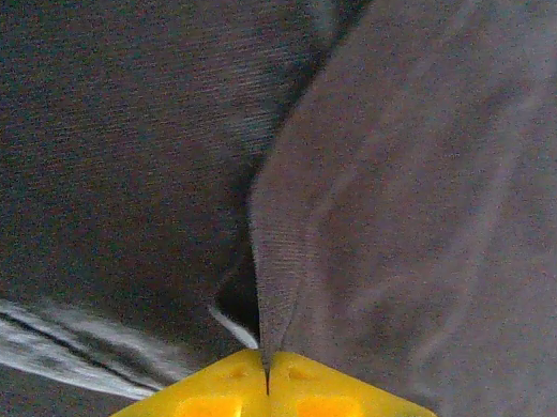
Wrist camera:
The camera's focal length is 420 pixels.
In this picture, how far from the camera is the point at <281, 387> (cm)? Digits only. 7.2
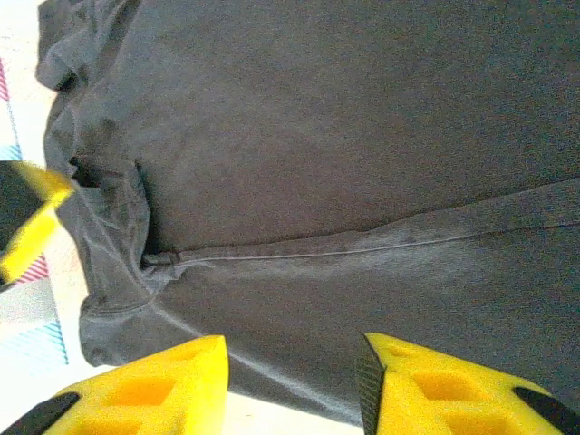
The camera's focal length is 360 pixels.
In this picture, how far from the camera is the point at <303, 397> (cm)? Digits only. 25.3
